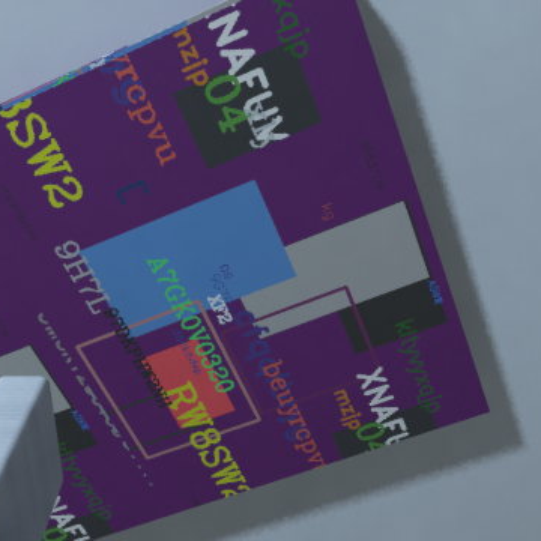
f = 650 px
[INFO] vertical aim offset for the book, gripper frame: Up by 0.002 metres.
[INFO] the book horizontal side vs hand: Left.
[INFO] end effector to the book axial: 0.058 metres.
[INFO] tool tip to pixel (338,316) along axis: 0.058 metres.
